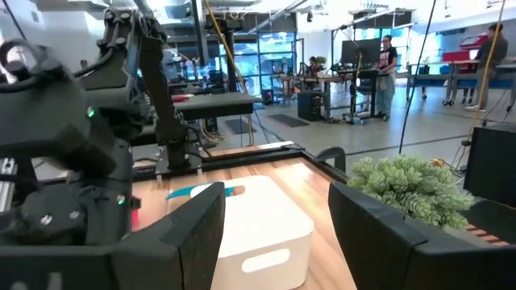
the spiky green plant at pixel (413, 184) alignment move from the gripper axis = 19.0 centimeters to the right; 10.5 centimeters down
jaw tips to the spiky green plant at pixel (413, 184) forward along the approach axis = 19.7 centimeters
